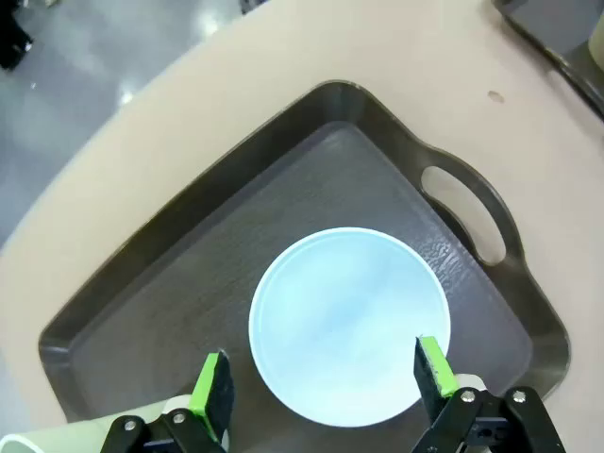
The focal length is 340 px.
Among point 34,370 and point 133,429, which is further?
point 34,370

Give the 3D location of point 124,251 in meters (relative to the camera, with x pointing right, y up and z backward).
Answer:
(-0.144, -0.016, -0.252)

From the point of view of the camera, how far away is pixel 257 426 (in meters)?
0.230

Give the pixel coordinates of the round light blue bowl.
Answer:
(349, 321)

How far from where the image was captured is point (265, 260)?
0.253 m

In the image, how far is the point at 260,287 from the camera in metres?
0.191

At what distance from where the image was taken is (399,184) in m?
0.246

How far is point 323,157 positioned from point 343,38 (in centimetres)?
12.6

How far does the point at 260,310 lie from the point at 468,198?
17.2 cm

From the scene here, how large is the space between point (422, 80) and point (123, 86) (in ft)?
4.972

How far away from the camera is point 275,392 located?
179mm

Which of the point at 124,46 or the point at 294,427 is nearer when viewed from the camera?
the point at 294,427

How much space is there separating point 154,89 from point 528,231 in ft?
1.215

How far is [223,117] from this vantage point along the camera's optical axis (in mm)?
289

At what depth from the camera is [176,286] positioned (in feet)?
0.862

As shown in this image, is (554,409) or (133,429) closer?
(133,429)

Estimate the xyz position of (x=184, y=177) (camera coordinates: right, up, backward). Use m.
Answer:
(-0.102, 0.047, -0.285)

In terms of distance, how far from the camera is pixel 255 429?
0.230 meters
